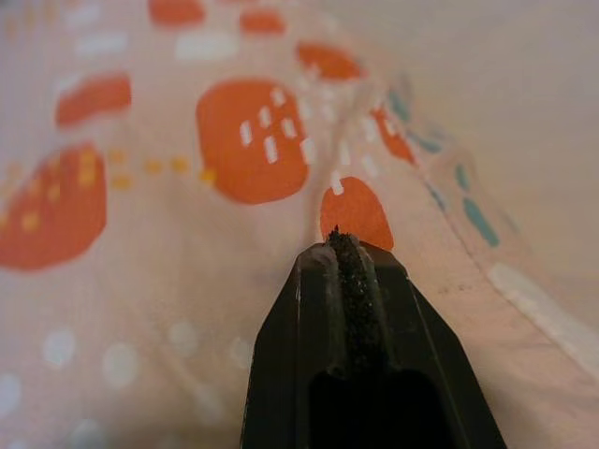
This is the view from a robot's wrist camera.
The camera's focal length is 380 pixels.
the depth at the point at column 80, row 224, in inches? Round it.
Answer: 4
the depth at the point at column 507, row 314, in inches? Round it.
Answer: 4
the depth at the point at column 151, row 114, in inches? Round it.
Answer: 5
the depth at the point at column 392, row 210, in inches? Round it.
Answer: 5
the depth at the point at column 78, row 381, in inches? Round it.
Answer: 3
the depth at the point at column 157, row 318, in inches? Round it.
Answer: 4
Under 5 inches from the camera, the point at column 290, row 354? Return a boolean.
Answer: True
